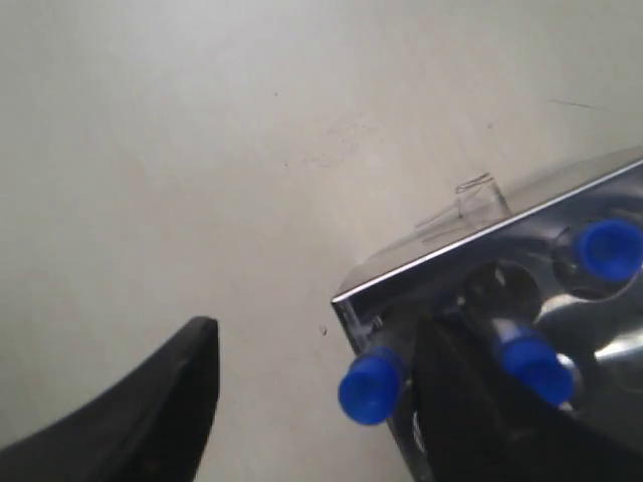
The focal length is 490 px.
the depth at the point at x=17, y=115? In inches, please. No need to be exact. About 10 in
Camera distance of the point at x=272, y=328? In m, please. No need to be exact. About 0.23 m
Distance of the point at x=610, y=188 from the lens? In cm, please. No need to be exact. About 13 cm
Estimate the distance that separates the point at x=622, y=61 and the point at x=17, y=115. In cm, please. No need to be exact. About 28 cm
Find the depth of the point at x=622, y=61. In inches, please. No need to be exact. About 8 in
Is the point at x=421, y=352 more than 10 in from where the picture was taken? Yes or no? No
